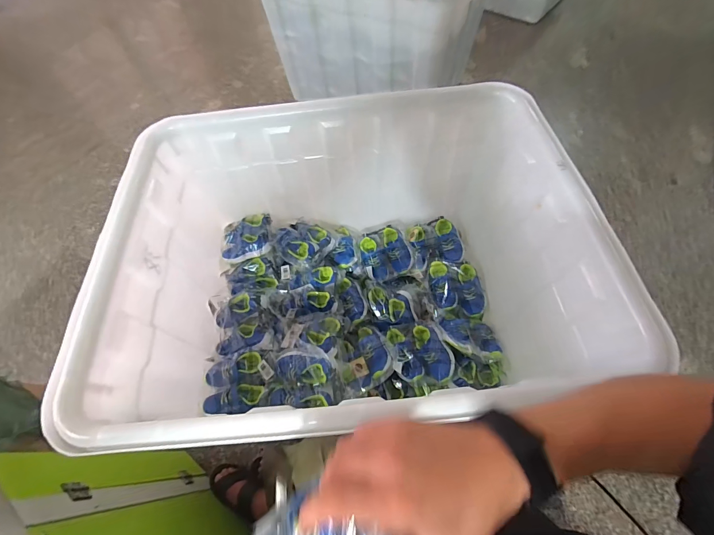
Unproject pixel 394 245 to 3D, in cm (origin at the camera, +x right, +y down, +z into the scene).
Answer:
(12.5, -7.3, 108.6)

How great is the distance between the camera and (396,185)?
1.071 meters

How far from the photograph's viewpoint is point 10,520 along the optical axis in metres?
0.409

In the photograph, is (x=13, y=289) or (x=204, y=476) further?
(x=13, y=289)

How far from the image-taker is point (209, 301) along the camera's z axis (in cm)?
96.6

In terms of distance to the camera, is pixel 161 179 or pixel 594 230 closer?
pixel 594 230

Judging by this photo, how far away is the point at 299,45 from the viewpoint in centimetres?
156.5

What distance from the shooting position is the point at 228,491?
88.8cm

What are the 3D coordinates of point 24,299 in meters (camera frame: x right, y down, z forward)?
(-1.402, 0.135, 1.389)

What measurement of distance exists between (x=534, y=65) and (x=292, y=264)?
1776mm

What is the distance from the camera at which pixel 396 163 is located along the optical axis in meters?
0.978

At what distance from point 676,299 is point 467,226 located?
88.9cm

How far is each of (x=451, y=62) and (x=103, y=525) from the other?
5.899 feet

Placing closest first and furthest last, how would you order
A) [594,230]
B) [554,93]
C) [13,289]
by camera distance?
[594,230], [13,289], [554,93]

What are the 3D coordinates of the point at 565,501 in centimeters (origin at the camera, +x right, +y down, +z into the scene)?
(60.5, 68.1, 95.7)

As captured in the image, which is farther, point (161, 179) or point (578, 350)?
point (161, 179)

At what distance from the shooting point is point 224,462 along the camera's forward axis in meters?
1.014

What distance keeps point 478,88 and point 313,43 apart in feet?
3.502

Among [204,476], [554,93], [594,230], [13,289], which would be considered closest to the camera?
[594,230]

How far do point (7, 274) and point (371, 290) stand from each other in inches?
63.91

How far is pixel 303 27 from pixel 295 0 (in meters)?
0.099

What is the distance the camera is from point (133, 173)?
0.739 metres

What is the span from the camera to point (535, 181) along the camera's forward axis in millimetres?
731
